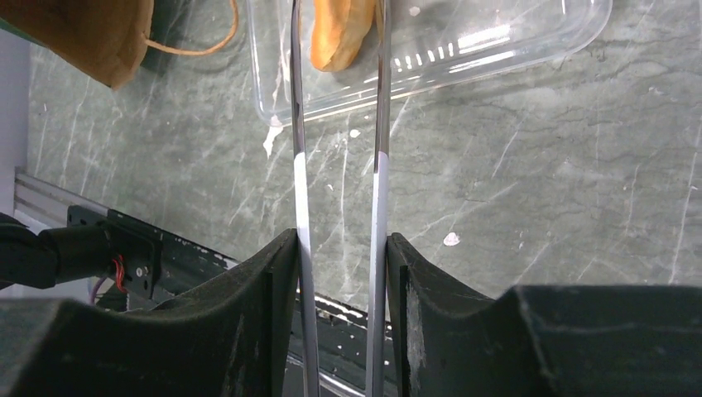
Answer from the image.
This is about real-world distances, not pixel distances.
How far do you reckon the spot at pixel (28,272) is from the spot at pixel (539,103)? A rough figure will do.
around 47 cm
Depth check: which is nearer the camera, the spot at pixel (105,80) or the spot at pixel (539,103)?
the spot at pixel (539,103)
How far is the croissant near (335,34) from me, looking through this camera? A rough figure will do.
around 24 cm
